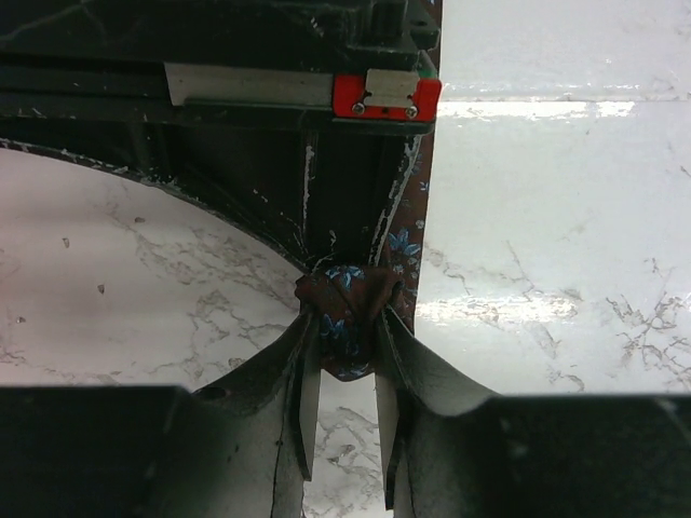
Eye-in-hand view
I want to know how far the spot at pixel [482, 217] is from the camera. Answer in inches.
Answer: Maybe 6.5 inches.
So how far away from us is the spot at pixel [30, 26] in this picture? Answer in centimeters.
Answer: It's 6.4 centimeters away.
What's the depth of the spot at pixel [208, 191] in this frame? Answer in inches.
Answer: It's roughly 4.5 inches from the lens.
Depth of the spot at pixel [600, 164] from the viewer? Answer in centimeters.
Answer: The camera is 16.3 centimeters from the spot at pixel [600, 164].
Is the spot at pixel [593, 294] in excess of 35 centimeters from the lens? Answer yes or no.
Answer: No
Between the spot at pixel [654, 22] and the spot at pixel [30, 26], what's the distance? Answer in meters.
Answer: Around 0.192 meters.
